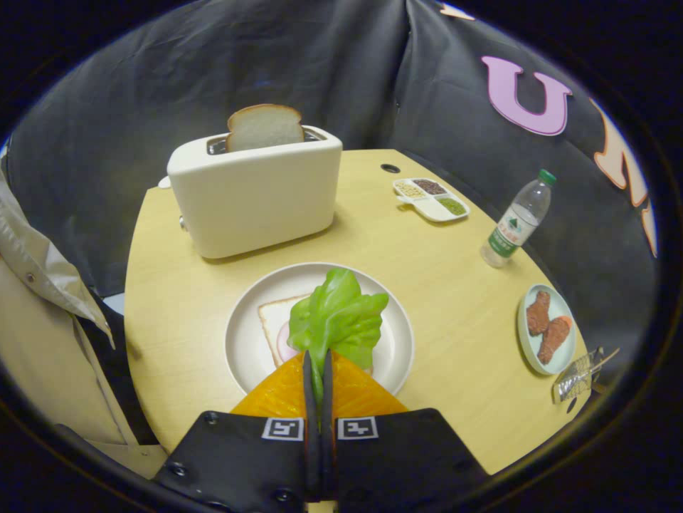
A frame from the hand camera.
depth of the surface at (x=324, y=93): 60 centimeters
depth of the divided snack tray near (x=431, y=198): 48 centimeters
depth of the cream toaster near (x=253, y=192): 24 centimeters
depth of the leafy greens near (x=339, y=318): 14 centimeters
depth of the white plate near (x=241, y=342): 22 centimeters
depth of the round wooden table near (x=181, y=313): 24 centimeters
